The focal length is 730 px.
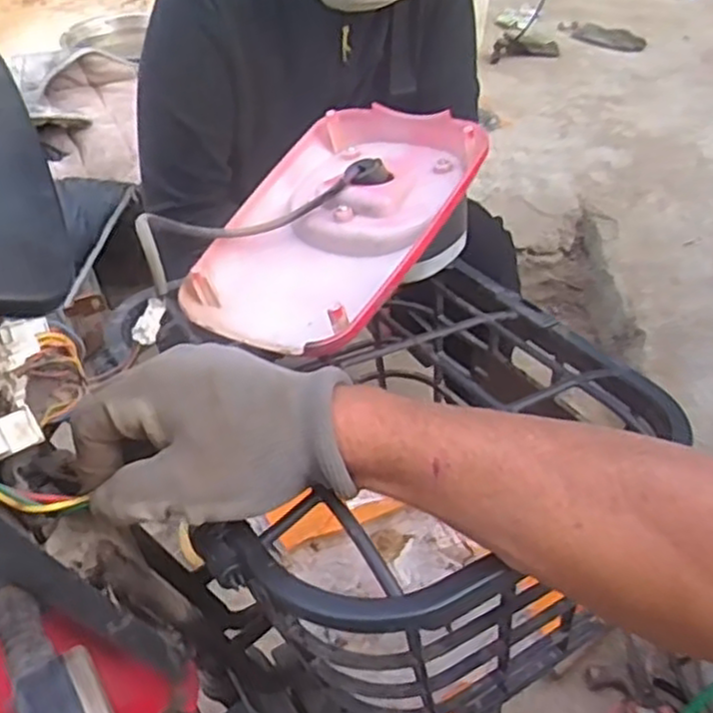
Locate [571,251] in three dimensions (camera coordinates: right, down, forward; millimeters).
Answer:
(495, -243, 1685)

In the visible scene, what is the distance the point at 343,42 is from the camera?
2.852 feet

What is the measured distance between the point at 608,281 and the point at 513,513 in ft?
4.317

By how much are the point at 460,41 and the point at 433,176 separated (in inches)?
20.83

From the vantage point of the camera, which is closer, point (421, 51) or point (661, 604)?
point (661, 604)

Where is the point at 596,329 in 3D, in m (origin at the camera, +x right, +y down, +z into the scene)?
(0.515, -0.059, 1.570)

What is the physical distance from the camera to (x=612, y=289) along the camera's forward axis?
151.6cm

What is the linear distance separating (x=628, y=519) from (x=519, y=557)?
0.050 meters

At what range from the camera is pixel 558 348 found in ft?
1.688

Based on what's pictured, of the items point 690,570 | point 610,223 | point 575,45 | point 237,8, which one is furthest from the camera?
point 575,45

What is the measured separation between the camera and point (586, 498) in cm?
31.2

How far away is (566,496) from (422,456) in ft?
0.209

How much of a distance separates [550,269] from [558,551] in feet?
4.725

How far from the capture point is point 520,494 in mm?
314

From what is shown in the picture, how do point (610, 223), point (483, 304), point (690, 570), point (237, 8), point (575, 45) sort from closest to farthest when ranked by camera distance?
1. point (690, 570)
2. point (483, 304)
3. point (237, 8)
4. point (610, 223)
5. point (575, 45)

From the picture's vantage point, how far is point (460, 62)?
0.976 meters

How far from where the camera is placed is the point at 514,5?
8.547ft

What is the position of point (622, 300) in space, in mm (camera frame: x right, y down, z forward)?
(543, -115, 1494)

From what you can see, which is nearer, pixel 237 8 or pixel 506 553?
pixel 506 553

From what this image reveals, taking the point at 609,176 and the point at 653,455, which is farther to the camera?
the point at 609,176

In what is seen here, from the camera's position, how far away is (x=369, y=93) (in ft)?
3.033

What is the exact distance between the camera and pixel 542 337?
522 mm

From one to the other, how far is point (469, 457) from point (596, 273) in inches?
53.43
